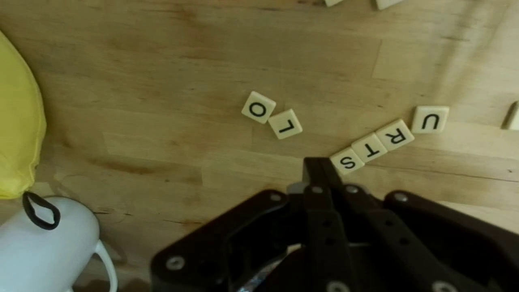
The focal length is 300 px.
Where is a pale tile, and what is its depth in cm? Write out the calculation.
Position in the image: (368, 147)
Opposite edges: (357, 154), (381, 141)
Size in the image = sqrt((381 - 357)^2 + (154 - 141)^2) = 27 px
Physical size ≈ 1.8 cm
Depth = focal length * physical size / size in the image = 300 * 1.8 / 27 = 20.0 cm
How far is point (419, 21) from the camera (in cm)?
16.1
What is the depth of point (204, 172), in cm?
25.2
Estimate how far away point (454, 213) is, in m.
0.109
